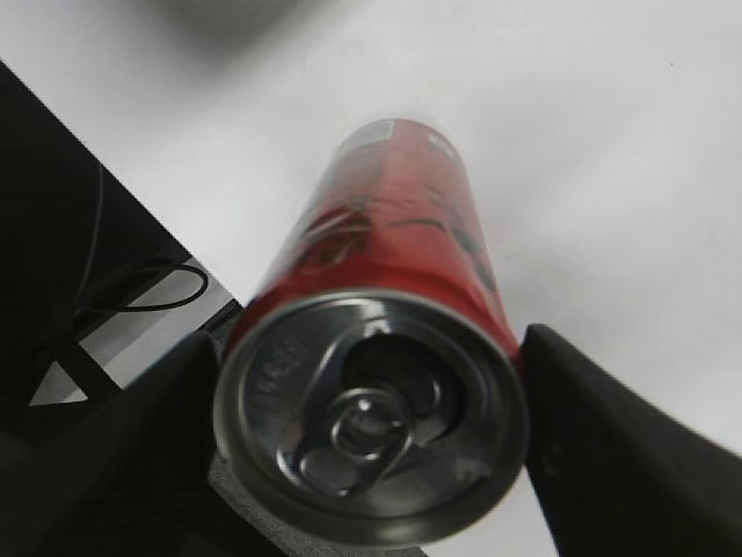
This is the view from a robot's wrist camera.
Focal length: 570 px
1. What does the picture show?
It shows an opened red drink can between two dark gripper fingers, against a whitish background.
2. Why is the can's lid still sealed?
It isn't sealed; the opening in the lid is already open.
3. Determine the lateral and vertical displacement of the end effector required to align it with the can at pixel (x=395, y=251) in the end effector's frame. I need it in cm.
Right 0.5 cm; up 3.2 cm
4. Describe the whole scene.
A red drink can with an opened silver top is between two dark, blurry gripper fingers, with its top facing the camera. Behind it is a plain whitish surface. On the left are dark objects and a thin, looped black cable.
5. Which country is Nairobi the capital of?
Kenya
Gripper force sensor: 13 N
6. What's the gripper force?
13 N
